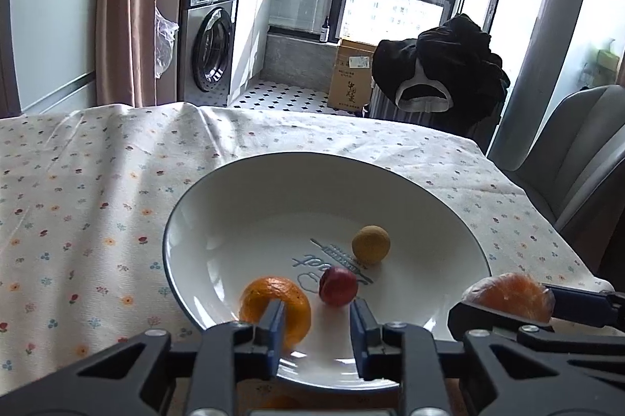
estimated width of the small red fruit at (338, 286)	0.9in
the peeled orange at (510, 297) z-depth	6.7in
real distance the round tan fruit at (371, 245) to the grey chair at (589, 153)	39.1in
far object the grey chair at (589, 153) vs the white plate at (232, 204)	the grey chair
